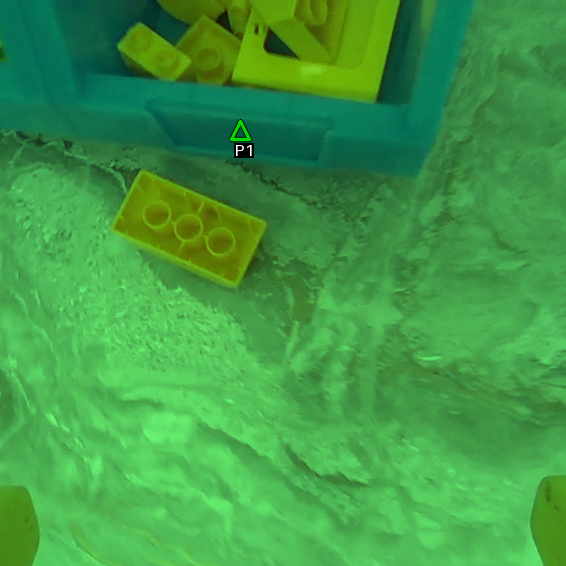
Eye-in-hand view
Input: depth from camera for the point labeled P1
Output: 20.4cm.
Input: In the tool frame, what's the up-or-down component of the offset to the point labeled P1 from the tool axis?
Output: 5.1cm up.
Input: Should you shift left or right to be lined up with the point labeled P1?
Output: Left.
